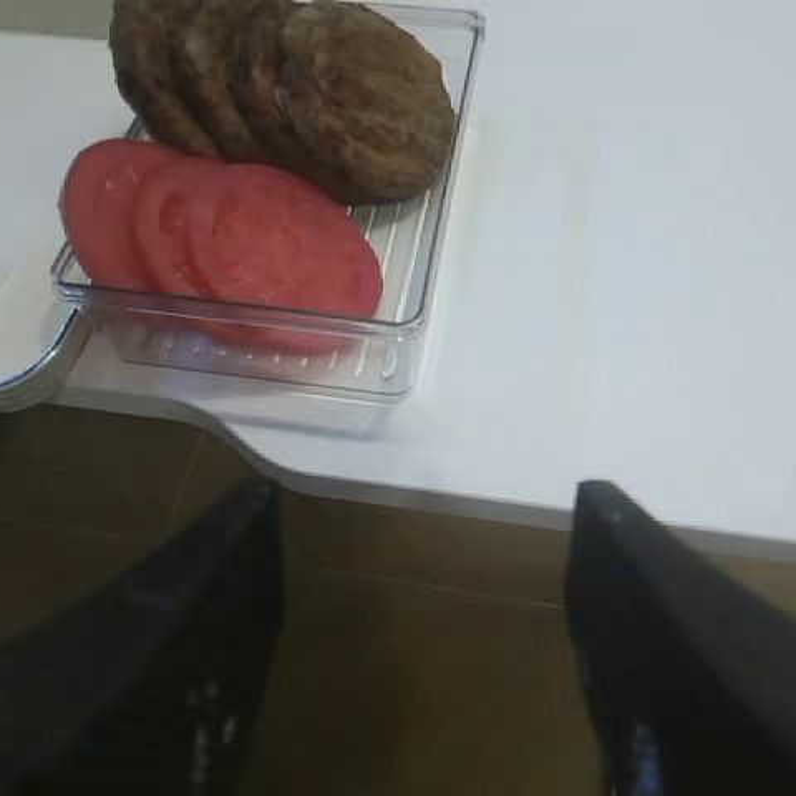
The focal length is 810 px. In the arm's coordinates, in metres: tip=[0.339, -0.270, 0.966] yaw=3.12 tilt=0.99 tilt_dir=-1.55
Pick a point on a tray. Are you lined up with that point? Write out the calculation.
Tray: pixel (375, 364)
Going straight down, the gripper lands at: (453, 740)
Offset right in the picture: about -0.029 m
Offset up in the picture: about 0.138 m
Picture right, in the arm's axes = (cos(yaw), sin(yaw)) = (cos(3.12), sin(3.12)) = (-1.000, 0.022)
Picture up, in the arm's axes = (-sin(yaw), cos(yaw)) = (-0.022, -1.000)
Move = offset right * picture right + offset up * picture up = -0.029 * (-1.000, 0.022) + 0.138 * (-0.022, -1.000) = (0.026, -0.139) m
Target = tip + move = (0.339, -0.270) + (0.026, -0.139) = (0.365, -0.409) m
Distance to move = sqrt(0.026^2 + (-0.139)^2) = 0.141 m
Lined up (within 0.02 m)? 0.141 >= 0.02, so no
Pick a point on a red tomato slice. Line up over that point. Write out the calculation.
Red tomato slice: pixel (105, 174)
Going straight down, the gripper lands at: (453, 740)
Offset right in the picture: about -0.121 m
Offset up in the picture: about 0.177 m
Picture right, in the arm's axes = (cos(yaw), sin(yaw)) = (cos(3.12), sin(3.12)) = (-1.000, 0.022)
Picture up, in the arm's axes = (-sin(yaw), cos(yaw)) = (-0.022, -1.000)
Move = offset right * picture right + offset up * picture up = -0.121 * (-1.000, 0.022) + 0.177 * (-0.022, -1.000) = (0.117, -0.180) m
Target = tip + move = (0.339, -0.270) + (0.117, -0.180) = (0.456, -0.450) m
Distance to move = sqrt(0.117^2 + (-0.180)^2) = 0.215 m
Already lined up (within 0.02 m)? 0.215 >= 0.02, so no
